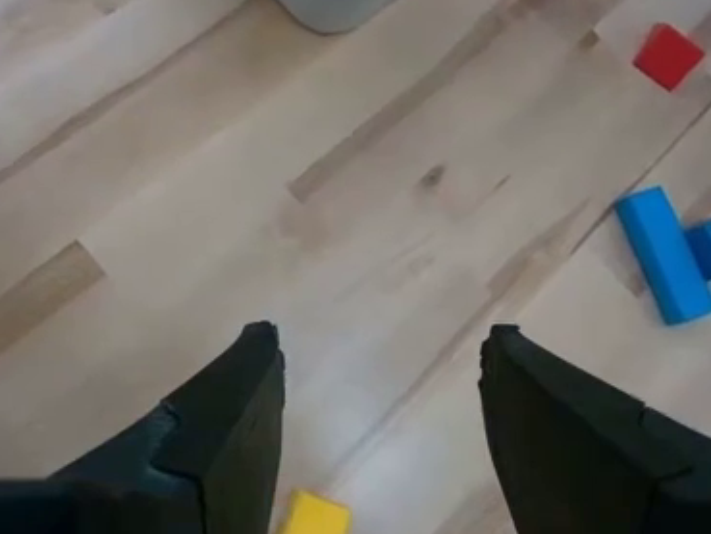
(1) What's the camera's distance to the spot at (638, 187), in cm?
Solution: 37.5 centimetres
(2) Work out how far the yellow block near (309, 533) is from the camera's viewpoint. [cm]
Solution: 27.6 centimetres
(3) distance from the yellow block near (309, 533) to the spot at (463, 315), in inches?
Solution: 5.2 inches
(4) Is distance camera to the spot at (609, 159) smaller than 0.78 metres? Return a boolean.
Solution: true
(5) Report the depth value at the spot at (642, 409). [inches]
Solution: 3.0 inches
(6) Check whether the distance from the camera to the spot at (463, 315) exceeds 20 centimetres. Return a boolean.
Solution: true
